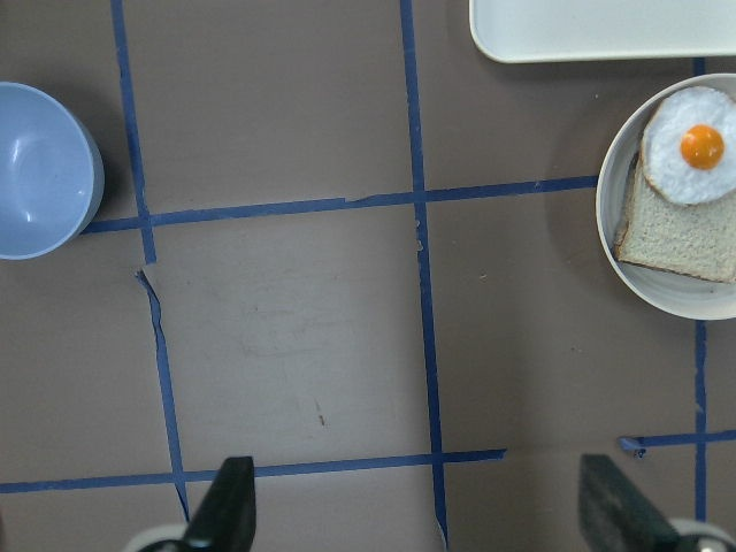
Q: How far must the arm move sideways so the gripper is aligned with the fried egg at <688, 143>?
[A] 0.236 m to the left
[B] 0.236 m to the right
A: B
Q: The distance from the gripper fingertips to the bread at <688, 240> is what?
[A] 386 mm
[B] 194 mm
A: A
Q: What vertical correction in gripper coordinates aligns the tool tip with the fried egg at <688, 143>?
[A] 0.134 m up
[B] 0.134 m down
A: A
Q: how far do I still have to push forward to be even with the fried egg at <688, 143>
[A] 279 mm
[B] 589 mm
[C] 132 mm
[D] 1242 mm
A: A
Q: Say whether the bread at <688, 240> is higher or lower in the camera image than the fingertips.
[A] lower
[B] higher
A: B
